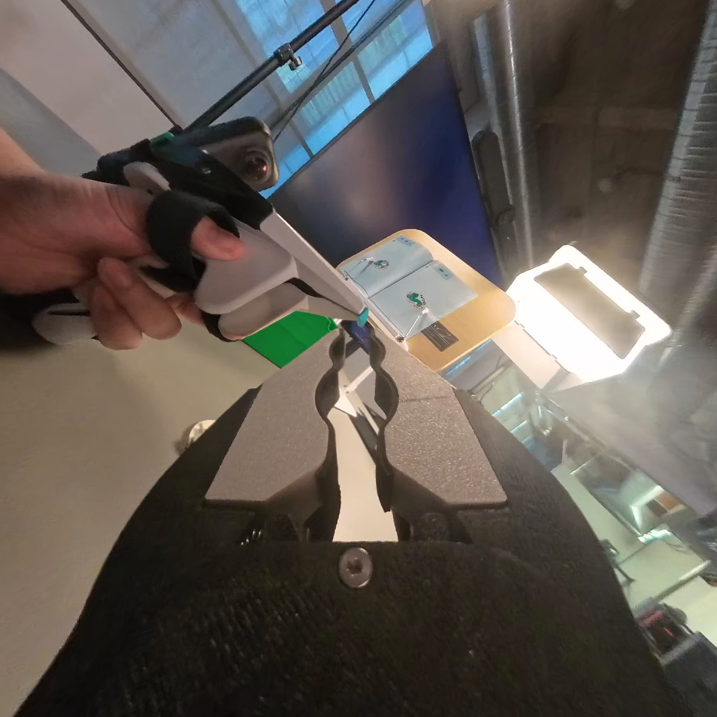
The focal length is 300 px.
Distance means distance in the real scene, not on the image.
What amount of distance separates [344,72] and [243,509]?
10.527 feet

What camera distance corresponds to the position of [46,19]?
1.592 meters

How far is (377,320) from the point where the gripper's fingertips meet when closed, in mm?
416

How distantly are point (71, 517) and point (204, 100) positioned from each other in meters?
2.861

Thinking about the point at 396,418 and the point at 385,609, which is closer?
the point at 385,609

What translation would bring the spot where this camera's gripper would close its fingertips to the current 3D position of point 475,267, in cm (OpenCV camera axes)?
(77.8, -59.0, 185.2)

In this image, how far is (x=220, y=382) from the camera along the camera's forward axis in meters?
0.276

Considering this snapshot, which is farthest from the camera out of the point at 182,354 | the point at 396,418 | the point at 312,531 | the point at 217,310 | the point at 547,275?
the point at 547,275

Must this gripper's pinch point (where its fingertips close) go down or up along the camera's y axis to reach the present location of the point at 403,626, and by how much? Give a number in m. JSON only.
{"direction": "down", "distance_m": 0.052}

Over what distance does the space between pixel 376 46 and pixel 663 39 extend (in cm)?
181.5

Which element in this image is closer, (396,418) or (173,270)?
(396,418)

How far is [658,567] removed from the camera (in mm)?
4307

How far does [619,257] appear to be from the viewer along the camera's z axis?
9.587 feet

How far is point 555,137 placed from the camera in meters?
2.574

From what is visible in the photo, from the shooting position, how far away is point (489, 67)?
2.130 metres

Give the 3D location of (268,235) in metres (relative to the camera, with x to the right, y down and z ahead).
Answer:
(-0.044, -0.060, 0.146)

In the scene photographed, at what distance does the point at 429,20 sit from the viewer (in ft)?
7.674

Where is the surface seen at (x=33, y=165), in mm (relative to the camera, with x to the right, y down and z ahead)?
(-157, -93, 145)

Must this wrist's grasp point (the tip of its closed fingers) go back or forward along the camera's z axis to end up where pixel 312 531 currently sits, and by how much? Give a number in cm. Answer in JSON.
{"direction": "forward", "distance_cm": 7.6}

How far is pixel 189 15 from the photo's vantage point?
184.9 cm

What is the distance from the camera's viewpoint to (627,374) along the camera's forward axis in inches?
129.76

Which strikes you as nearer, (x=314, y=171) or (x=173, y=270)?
(x=173, y=270)

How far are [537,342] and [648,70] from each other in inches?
98.03

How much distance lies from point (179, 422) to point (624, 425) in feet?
17.868

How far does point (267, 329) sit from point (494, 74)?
9.446 ft

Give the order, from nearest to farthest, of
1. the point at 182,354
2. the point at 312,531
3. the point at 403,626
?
1. the point at 403,626
2. the point at 312,531
3. the point at 182,354

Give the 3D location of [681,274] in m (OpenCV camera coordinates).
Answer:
(2.228, -0.579, 2.076)
